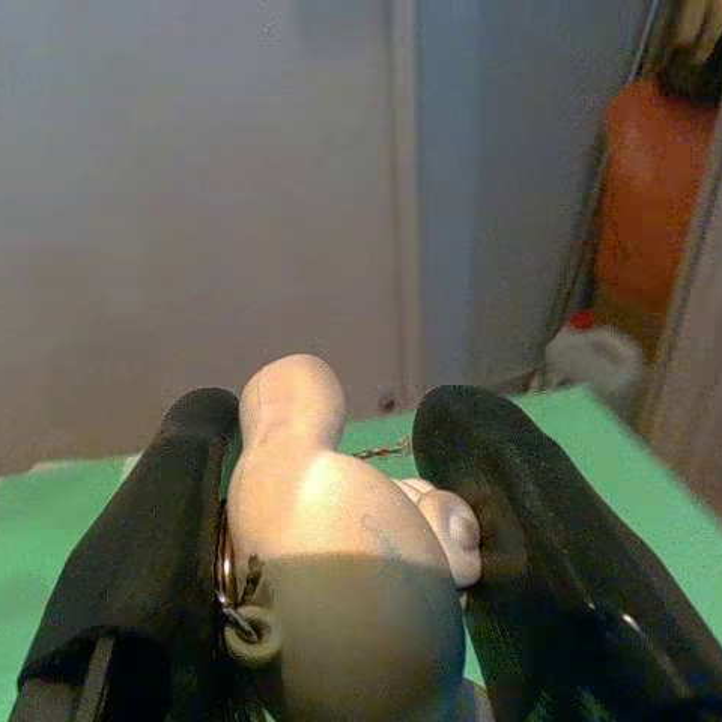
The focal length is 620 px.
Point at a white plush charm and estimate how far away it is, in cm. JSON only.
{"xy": [363, 555], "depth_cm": 6.2}
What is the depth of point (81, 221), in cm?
82.6
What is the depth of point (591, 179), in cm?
101.7
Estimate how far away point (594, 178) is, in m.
1.014
